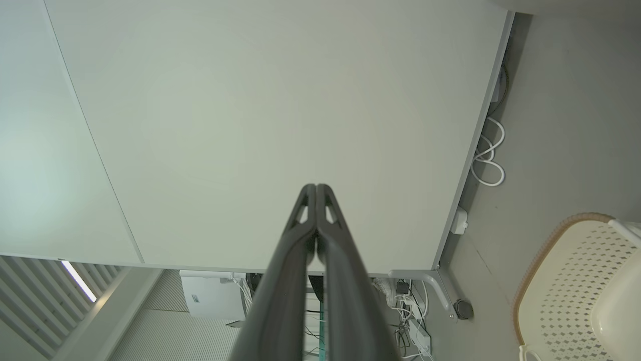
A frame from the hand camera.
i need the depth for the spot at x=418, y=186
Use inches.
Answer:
roughly 31.0 inches
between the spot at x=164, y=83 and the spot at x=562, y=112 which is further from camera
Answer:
the spot at x=164, y=83
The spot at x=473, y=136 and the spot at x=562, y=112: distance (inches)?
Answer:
roughly 8.4 inches
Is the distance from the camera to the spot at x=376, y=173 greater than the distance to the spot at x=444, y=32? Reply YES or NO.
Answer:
YES
